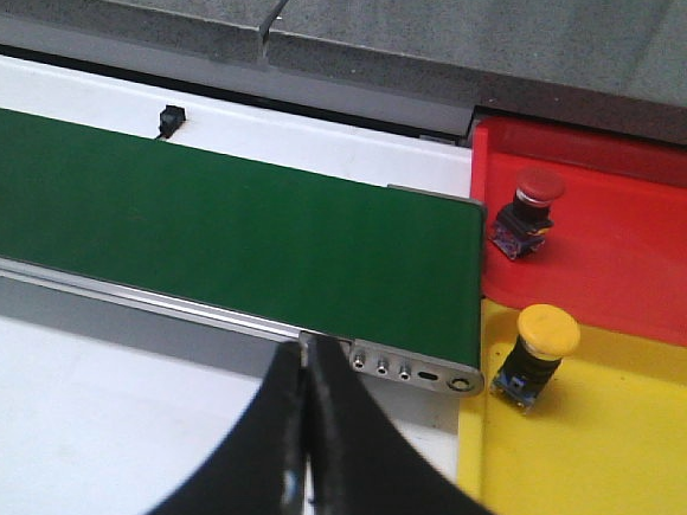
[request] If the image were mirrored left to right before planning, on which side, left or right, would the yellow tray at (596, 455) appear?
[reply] left
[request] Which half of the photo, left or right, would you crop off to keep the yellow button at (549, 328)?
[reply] left
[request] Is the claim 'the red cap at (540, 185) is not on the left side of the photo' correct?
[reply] yes
